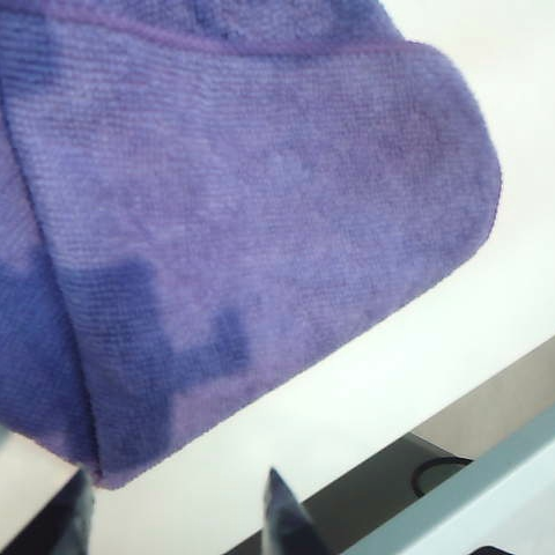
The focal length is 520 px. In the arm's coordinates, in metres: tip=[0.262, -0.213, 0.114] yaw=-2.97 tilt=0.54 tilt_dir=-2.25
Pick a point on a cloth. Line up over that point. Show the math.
Cloth: pixel (195, 232)
Where the gripper would land: (109, 380)
Gap right in the image: about 0.027 m
Gap up in the image: about 0.041 m
Image right, in the arm's axes = (cos(yaw), sin(yaw)) = (cos(-2.97), sin(-2.97)) = (-0.985, -0.171)
Image up, in the arm's axes = (-sin(yaw), cos(yaw)) = (0.171, -0.985)
Move = gap right * image right + gap up * image up = 0.027 * (-0.985, -0.171) + 0.041 * (0.171, -0.985) = (-0.020, -0.045) m
New position = tip + move = (0.262, -0.213) + (-0.020, -0.045) = (0.242, -0.258) m
Distance to move = sqrt((-0.020)^2 + (-0.045)^2) = 0.049 m
Lined up before moving (within 0.02 m)? 0.049 >= 0.02, so no
